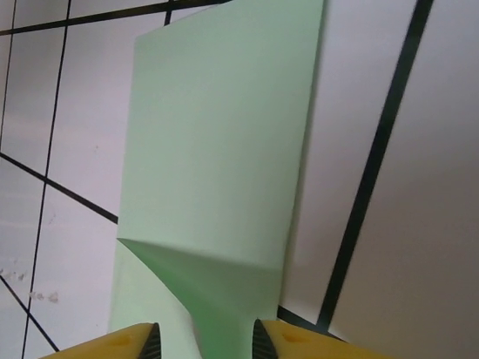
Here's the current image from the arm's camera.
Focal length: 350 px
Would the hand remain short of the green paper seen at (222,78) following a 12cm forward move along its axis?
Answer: No
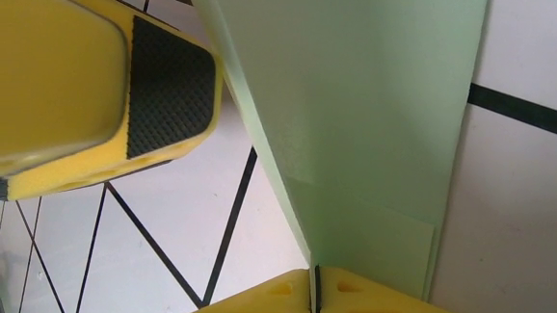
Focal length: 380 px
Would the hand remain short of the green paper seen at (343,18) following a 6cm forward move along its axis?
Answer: No
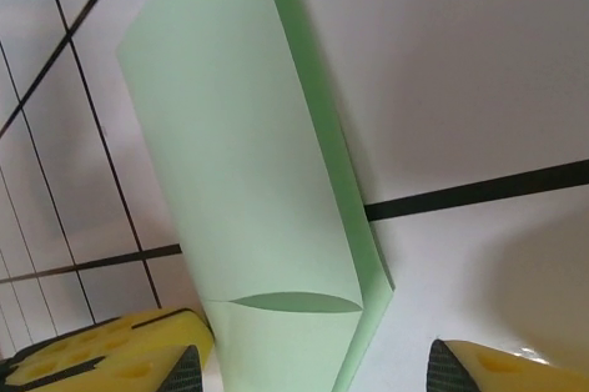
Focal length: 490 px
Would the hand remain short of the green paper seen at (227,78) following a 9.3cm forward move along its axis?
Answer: No
